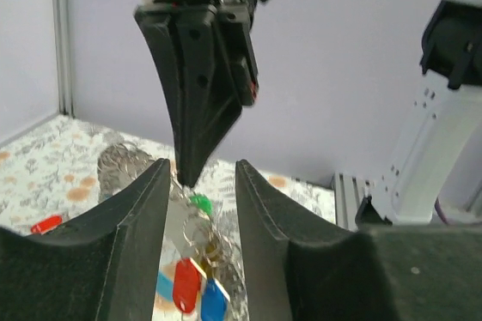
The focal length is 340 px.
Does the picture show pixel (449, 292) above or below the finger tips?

below

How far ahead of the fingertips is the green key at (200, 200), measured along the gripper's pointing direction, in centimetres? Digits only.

3.5

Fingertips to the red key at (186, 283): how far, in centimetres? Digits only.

15.0

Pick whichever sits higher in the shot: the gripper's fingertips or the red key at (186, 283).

the gripper's fingertips

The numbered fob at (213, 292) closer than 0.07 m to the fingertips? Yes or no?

no

